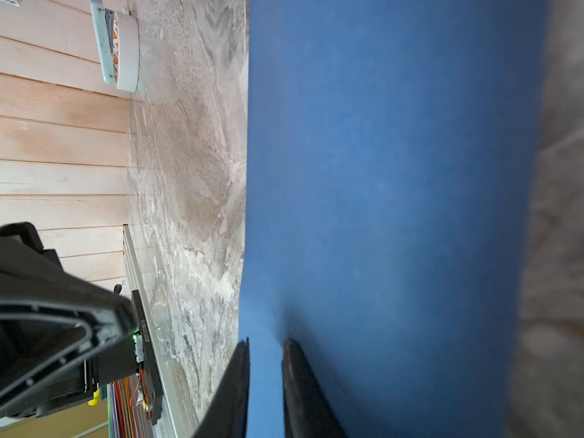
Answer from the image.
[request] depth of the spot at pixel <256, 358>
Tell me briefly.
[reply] About 0.114 m from the camera.
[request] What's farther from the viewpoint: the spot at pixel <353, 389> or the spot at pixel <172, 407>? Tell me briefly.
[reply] Probably the spot at pixel <172, 407>.
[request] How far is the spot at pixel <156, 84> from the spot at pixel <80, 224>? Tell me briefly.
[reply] Looks like 0.446 m.
